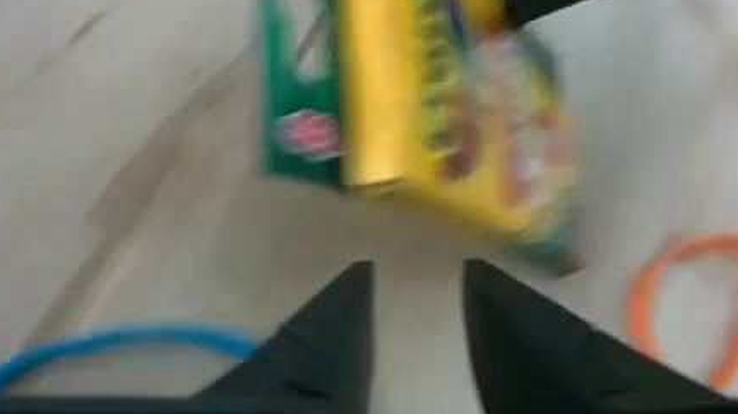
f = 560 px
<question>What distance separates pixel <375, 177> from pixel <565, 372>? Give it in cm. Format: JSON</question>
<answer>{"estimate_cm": 4.4}</answer>
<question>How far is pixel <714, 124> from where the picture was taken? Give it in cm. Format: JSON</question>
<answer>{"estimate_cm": 22.2}</answer>
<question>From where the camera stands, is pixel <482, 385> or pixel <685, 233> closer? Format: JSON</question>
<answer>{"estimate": "pixel <482, 385>"}</answer>
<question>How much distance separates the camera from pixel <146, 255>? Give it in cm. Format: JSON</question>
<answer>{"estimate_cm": 13.4}</answer>
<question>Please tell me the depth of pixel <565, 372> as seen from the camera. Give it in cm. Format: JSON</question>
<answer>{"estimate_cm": 6.5}</answer>
